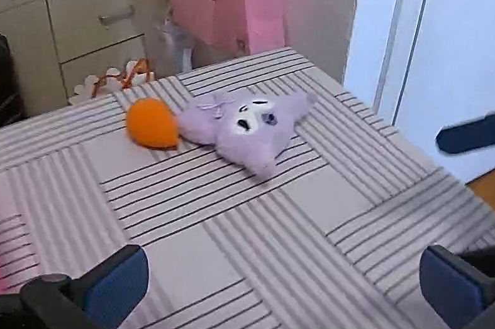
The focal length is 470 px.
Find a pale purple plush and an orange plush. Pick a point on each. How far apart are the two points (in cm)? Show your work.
Pale purple plush: pixel (250, 129), depth: about 38.5 cm
Orange plush: pixel (152, 126), depth: about 39.0 cm
Difference in the image plane: about 8.4 cm
Depth difference = 39.0 - 38.5 = 0.5 cm
Straight-line distance = sqrt(difference in the image plane^2 + depth difference^2) = sqrt(8.4^2 + 0.5^2) = 8.4 cm
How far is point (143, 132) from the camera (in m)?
0.392
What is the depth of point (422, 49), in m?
0.825
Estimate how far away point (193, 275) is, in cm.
31.2
